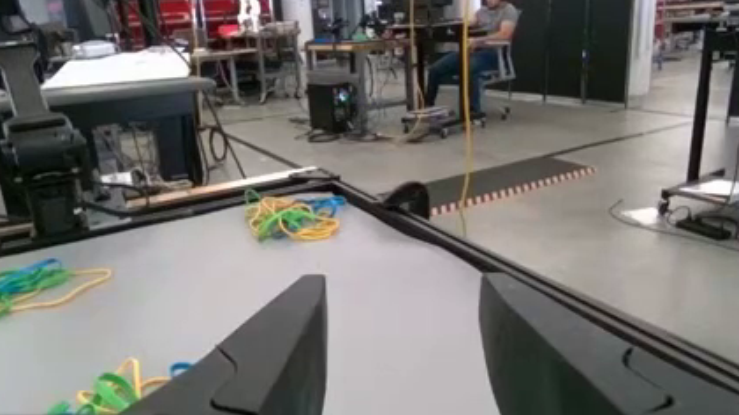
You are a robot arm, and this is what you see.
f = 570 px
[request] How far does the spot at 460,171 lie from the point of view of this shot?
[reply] Estimated at 3.526 m.
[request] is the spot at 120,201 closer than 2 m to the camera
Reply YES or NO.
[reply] YES.
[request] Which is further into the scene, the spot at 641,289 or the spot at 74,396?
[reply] The spot at 641,289 is deeper.
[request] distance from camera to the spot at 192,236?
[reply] It's roughly 0.686 m from the lens.
